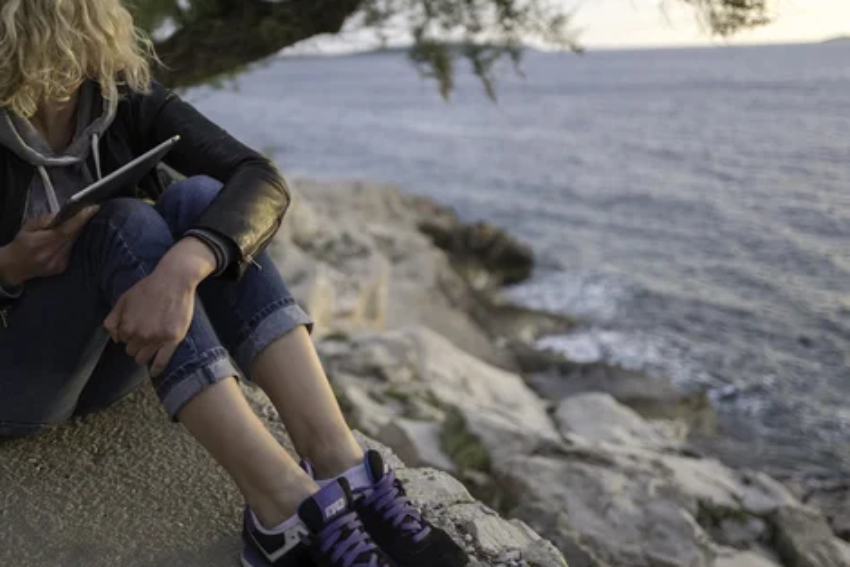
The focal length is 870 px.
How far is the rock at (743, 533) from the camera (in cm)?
482.0
